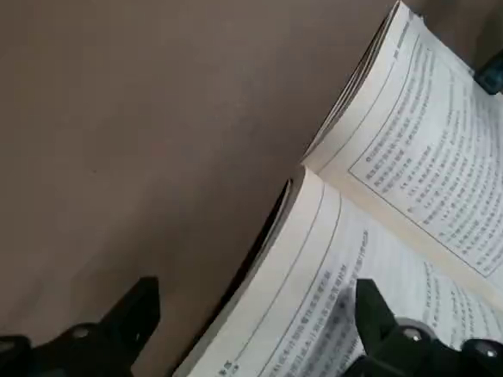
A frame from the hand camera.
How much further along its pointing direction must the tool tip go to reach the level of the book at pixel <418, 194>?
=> About 0.047 meters
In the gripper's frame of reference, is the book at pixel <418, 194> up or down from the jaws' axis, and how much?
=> Up by 0.034 meters
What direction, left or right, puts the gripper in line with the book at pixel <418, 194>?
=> Right
